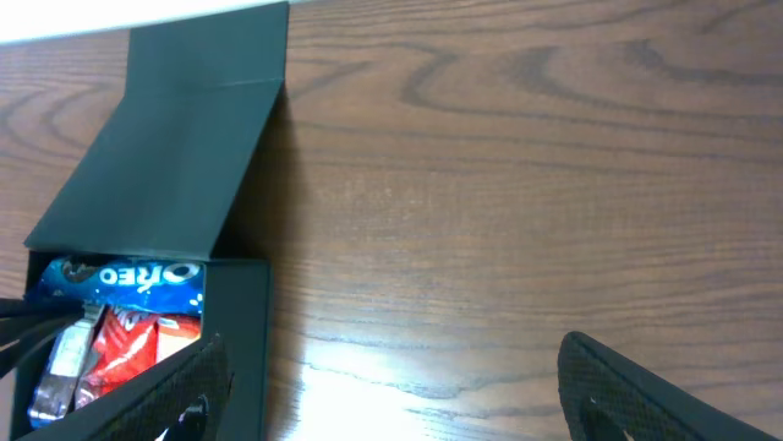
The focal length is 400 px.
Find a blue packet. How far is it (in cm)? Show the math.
Position in the image: (151, 286)
Opposite edges: (115, 305), (119, 258)
Apparent size = sqrt((119 - 115)^2 + (305 - 258)^2) = 47 px
Real size ≈ 3.8 cm
Distance from the camera = focal length * real size / apparent size = 400 * 3.8 / 47 = 32.3 cm
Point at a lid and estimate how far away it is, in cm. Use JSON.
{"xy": [142, 202], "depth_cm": 33.2}
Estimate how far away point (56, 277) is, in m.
0.329
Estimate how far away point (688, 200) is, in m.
0.264
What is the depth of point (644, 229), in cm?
27.1
